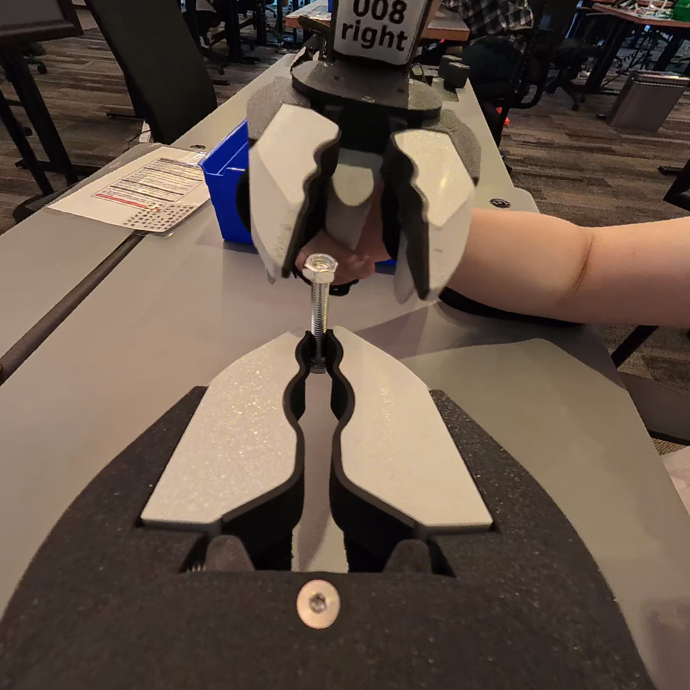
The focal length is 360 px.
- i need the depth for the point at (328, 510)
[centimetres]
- Somewhere near 25.9 centimetres.
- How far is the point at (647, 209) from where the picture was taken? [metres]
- I'd estimate 2.375 metres.
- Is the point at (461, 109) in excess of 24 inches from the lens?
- Yes
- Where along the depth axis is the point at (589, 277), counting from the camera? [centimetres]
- 35.9 centimetres or so.
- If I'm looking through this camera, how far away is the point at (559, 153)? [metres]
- It's about 2.973 metres away.
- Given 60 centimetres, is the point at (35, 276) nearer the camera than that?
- Yes
